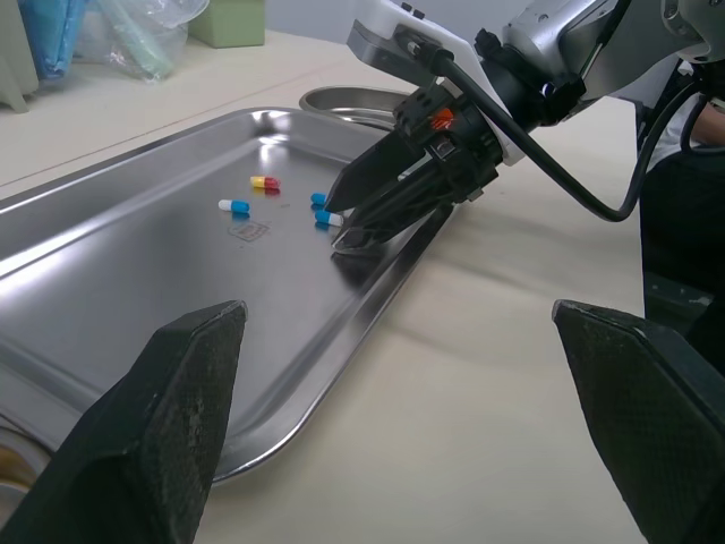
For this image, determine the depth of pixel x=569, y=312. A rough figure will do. 10 centimeters
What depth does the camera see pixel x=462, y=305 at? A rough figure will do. 23 centimeters
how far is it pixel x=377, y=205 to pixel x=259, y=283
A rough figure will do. 8 centimeters
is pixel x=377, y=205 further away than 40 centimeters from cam no
